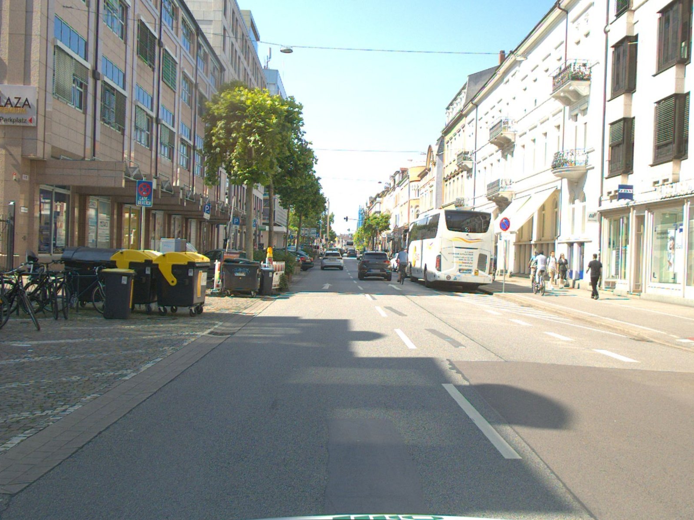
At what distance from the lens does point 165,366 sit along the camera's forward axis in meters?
9.39

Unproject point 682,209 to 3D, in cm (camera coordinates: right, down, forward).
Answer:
(1205, -173, 2503)

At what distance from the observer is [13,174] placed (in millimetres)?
25581

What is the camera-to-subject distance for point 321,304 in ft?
67.2

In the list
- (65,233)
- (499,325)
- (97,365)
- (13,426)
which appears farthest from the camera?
(65,233)

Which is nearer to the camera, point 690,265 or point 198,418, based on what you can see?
point 198,418

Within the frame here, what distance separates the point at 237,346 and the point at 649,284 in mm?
20804

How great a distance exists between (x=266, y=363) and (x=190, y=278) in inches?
291

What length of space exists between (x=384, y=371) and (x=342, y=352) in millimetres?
1885

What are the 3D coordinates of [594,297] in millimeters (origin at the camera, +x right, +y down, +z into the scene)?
(9308, 1338, 26245)

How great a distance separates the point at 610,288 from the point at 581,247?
5.23 metres

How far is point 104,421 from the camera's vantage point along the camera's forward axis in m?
6.32

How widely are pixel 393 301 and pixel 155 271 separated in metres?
7.81

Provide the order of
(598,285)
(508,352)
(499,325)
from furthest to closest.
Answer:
(598,285)
(499,325)
(508,352)

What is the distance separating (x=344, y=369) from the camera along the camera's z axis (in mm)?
9029

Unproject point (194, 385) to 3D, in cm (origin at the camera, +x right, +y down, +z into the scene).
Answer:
(-173, 134, 792)

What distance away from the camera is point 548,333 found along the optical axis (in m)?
14.4

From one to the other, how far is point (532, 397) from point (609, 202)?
85.6 feet

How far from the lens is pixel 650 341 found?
1409 centimetres

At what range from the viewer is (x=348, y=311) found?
60.0 ft

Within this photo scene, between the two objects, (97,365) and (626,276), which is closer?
(97,365)

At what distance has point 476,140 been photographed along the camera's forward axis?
61373 mm

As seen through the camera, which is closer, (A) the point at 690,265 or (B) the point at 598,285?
(A) the point at 690,265
